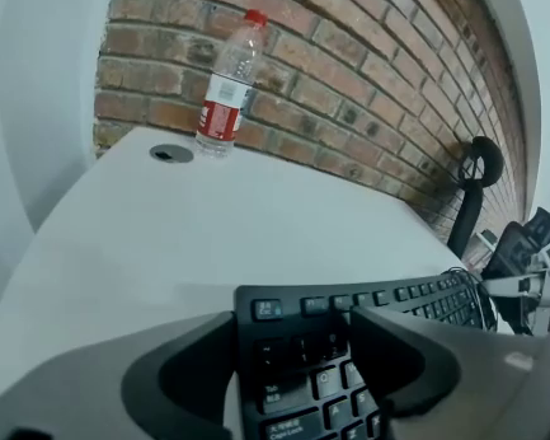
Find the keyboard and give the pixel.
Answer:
[316,405]

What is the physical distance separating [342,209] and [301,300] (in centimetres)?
26.5

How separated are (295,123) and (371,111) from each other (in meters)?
0.189

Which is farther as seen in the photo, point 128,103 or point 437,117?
point 437,117

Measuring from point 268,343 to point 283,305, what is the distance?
0.023 metres

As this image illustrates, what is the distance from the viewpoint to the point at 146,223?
16.4 centimetres

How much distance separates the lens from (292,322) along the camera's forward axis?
3.97 inches

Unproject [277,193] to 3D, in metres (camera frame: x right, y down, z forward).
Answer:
(0.004, -0.040, 0.291)

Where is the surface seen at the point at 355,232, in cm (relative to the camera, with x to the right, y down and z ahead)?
(12.8, 1.9, 29.2)

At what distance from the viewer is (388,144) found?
44.8 centimetres

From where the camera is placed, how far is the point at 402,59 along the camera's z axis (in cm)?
30.2

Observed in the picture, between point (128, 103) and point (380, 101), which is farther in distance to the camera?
point (380, 101)

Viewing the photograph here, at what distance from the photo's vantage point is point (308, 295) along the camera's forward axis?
0.357 ft

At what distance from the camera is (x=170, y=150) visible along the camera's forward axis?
0.908 ft

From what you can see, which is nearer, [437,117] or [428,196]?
[437,117]

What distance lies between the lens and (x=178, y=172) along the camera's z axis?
24.2cm

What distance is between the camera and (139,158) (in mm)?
232

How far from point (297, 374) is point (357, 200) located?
0.384 m
